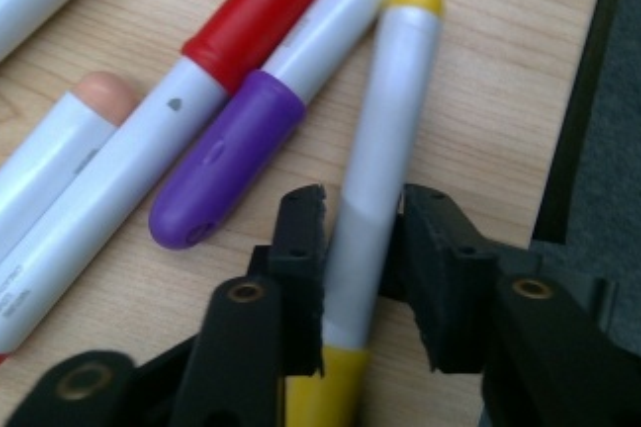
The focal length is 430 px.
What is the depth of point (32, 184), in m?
0.10
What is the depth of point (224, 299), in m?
0.07
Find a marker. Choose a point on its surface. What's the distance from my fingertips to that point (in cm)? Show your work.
Where the fingertips would meet: at (359, 214), depth ≈ 11.2 cm
Marker: at (0, 313), depth ≈ 10.2 cm
Ahead = object depth − fingertip depth = 10.2 − 11.2 = -1.0 cm
Right of the fingertips ≈ -8.6 cm
Down from the fingertips ≈ 2.3 cm
Distance = √(ahead² + right² + down²) = √((-1.0)² + (-8.6)² + 2.3²) = 9.0 cm
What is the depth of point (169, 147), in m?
0.11
